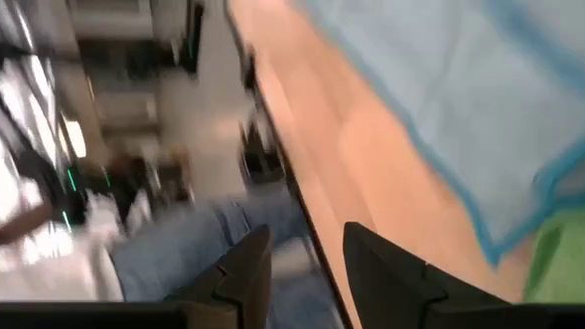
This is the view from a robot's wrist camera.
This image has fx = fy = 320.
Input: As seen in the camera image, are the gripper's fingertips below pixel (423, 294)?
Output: No.
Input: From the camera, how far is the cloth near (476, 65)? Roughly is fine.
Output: Approx. 16cm.
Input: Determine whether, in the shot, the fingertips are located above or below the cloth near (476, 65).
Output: Below.
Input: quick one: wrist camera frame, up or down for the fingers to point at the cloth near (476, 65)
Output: Up.
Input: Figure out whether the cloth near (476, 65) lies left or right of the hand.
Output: Right.
